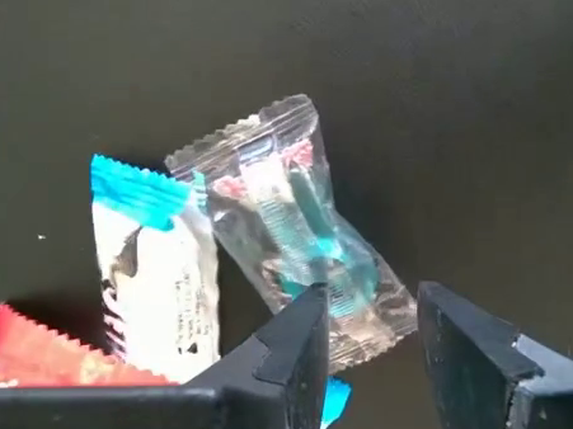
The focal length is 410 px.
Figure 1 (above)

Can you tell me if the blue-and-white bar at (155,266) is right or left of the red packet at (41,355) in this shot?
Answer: Right.
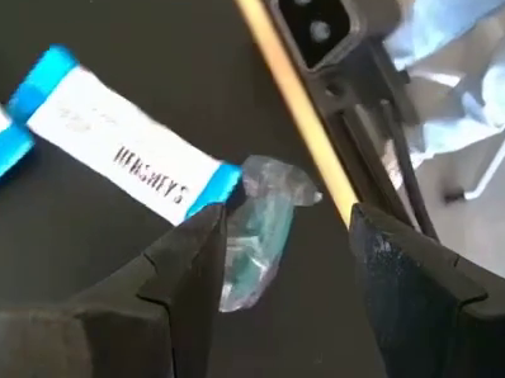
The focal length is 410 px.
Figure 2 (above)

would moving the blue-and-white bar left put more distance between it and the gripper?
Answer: Yes.
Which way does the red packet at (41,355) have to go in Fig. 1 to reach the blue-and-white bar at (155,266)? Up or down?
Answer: Up.
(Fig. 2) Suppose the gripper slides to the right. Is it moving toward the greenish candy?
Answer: No.
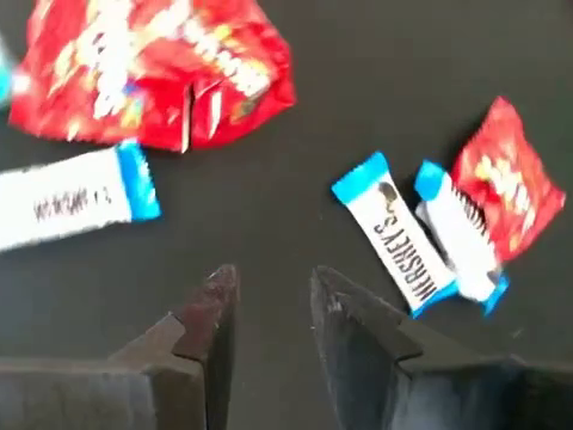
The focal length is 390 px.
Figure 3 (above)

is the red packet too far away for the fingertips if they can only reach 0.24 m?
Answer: No.
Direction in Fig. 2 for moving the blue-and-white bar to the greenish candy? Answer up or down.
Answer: Down.
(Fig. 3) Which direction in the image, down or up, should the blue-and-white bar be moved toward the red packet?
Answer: Up.
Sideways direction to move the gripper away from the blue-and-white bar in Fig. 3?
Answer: Right.
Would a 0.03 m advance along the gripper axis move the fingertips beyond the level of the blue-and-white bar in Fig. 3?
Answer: No.
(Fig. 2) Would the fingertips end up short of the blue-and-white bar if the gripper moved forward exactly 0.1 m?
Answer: No.
